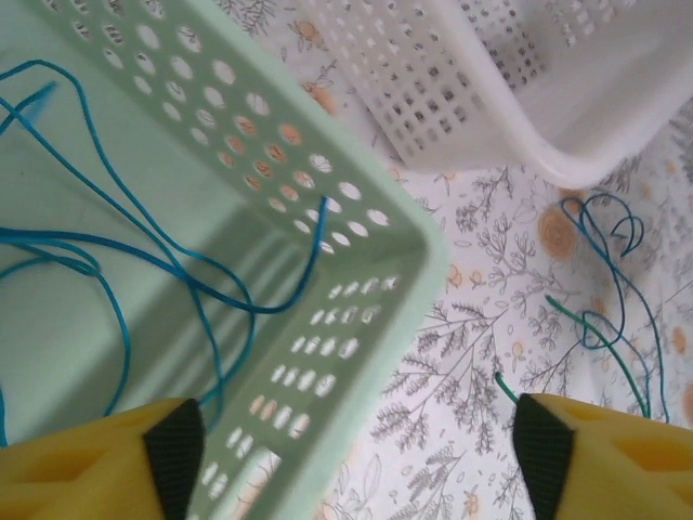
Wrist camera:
### Say the depth of the surface at column 587, row 62.
Options: 480 millimetres | 304 millimetres
304 millimetres

### camera to the surface at column 609, row 159 distance pls
Options: 172 millimetres | 85 millimetres
172 millimetres

### For the surface at column 612, row 398 and the surface at column 42, row 379, whose distance to the camera is larger?
Options: the surface at column 612, row 398 | the surface at column 42, row 379
the surface at column 612, row 398

### what depth is the surface at column 51, row 361 at
Options: 89 millimetres | 511 millimetres | 285 millimetres | 160 millimetres
160 millimetres

